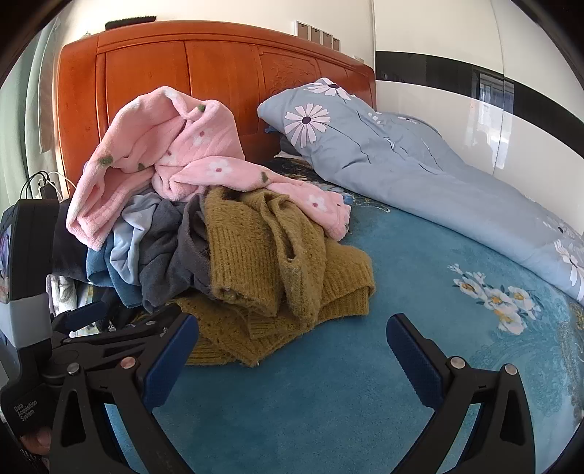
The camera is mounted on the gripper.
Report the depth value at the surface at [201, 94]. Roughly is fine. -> Approx. 50 centimeters.
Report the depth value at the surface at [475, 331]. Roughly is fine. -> Approx. 21 centimeters.
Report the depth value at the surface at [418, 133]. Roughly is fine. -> Approx. 85 centimeters.
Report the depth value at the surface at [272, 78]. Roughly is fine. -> Approx. 64 centimeters.
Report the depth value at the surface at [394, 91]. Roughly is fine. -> Approx. 131 centimeters.
